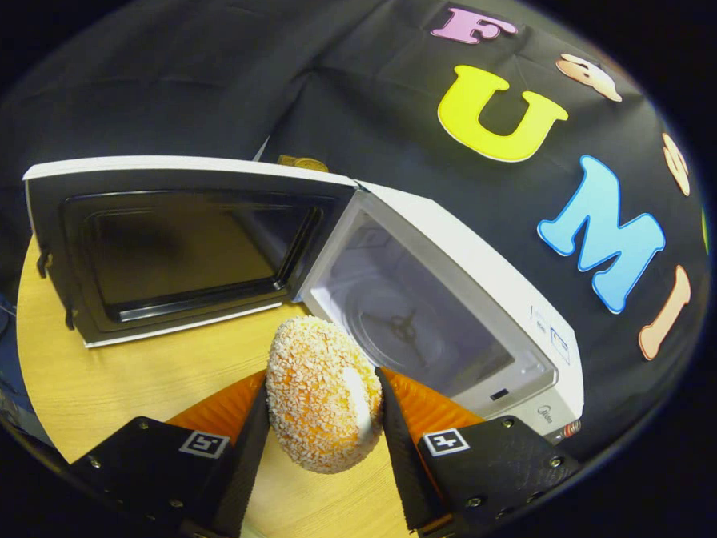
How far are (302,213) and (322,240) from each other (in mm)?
66

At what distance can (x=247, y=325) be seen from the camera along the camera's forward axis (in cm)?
34.3

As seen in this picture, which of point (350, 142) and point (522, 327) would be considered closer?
point (522, 327)

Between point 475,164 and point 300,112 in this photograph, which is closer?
point 475,164

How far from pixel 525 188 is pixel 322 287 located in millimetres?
559

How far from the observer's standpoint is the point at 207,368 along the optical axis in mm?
254

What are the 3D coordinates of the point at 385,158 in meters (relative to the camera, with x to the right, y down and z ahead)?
(0.092, -0.380, 0.721)

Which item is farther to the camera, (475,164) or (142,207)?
(475,164)

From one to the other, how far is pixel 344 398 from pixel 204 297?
25.8 centimetres

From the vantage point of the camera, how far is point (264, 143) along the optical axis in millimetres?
807

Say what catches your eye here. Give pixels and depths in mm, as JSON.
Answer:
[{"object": "wooden table", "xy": [129, 374], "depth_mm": 180}, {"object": "white microwave", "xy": [474, 287], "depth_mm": 237}, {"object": "round crumb-coated doughnut", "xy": [322, 394], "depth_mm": 102}]

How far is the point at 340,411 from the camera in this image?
0.320 ft

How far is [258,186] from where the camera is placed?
0.721 ft

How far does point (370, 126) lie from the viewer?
69.6cm

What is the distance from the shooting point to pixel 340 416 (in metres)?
0.096

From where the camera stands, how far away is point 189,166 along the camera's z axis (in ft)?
0.515

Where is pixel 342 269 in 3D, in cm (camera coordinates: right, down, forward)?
(-2.6, 0.1, 42.8)

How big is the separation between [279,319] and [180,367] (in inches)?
7.15
